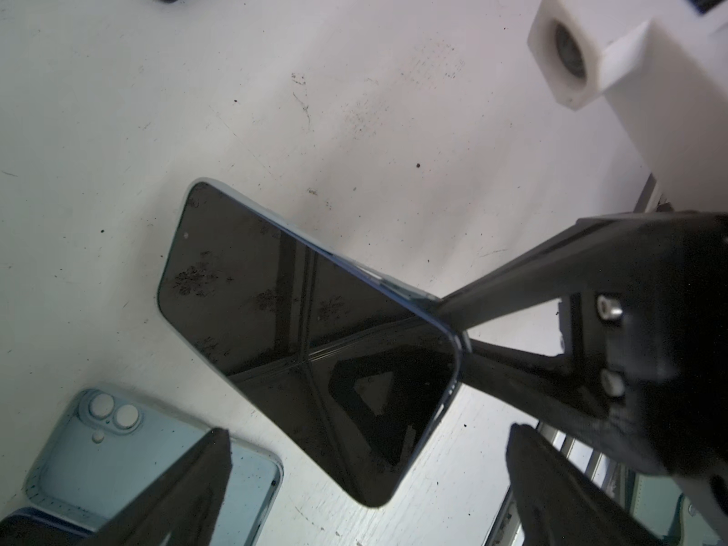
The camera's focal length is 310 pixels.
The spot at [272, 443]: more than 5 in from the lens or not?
Yes
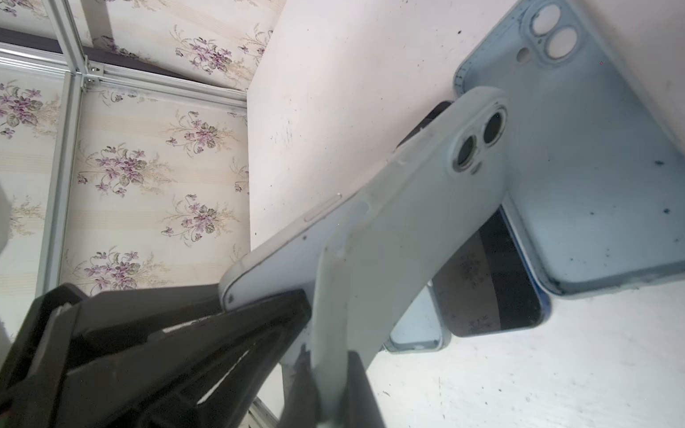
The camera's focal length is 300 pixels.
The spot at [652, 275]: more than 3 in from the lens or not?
Yes
